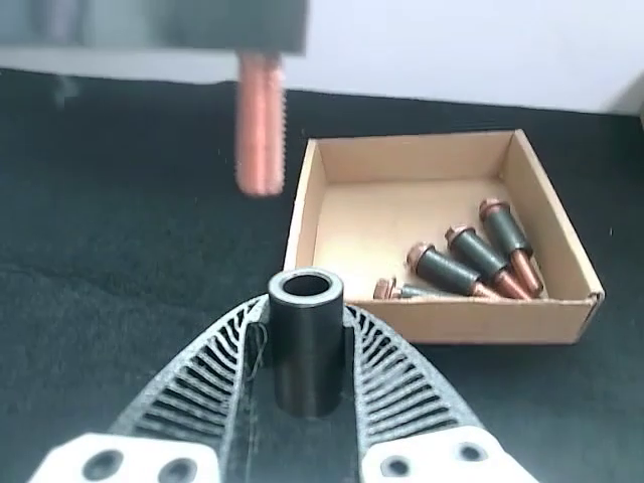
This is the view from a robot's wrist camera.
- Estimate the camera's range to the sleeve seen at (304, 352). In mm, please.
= 115
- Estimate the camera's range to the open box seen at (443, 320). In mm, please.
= 248
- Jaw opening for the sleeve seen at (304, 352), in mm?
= 20
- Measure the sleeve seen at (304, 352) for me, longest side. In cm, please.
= 4
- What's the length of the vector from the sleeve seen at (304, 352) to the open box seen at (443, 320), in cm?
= 15
